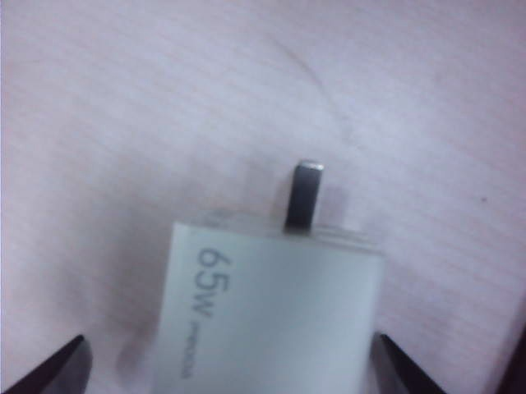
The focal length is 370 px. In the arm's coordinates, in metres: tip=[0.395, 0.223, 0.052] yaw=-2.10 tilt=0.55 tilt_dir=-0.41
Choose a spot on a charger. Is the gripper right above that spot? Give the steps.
Charger: at (272, 312)
Going straight down, the gripper lands at: (232, 341)
Gap right in the image ≈ 0.012 m
Gap up in the image ≈ 0.017 m
Image right, in the arm's axes = (cos(yaw), sin(yaw)) = (cos(-2.10), sin(-2.10)) = (-0.505, -0.863)
Image up, in the arm's axes = (-sin(yaw), cos(yaw)) = (0.863, -0.505)
Move = gap right * image right + gap up * image up = 0.012 * (-0.505, -0.863) + 0.017 * (0.863, -0.505) = (0.009, -0.019) m
Target = tip + move = (0.395, 0.223) + (0.009, -0.019) = (0.404, 0.204) m
Distance to move = sqrt(0.009^2 + (-0.019)^2) = 0.021 m
Lined up (within 0.02 m)? 0.021 >= 0.02, so no
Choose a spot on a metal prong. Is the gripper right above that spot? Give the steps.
Metal prong: at (304, 194)
Going straight down, the gripper lands at: (232, 341)
Gap right in the image ≈ 0.017 m
Gap up in the image ≈ 0.038 m
Image right, in the arm's axes = (cos(yaw), sin(yaw)) = (cos(-2.10), sin(-2.10)) = (-0.505, -0.863)
Image up, in the arm's axes = (-sin(yaw), cos(yaw)) = (0.863, -0.505)
Move = gap right * image right + gap up * image up = 0.017 * (-0.505, -0.863) + 0.038 * (0.863, -0.505) = (0.024, -0.034) m
Target = tip + move = (0.395, 0.223) + (0.024, -0.034) = (0.419, 0.189) m
Distance to move = sqrt(0.024^2 + (-0.034)^2) = 0.042 m
Lined up (within 0.02 m)? 0.042 >= 0.02, so no
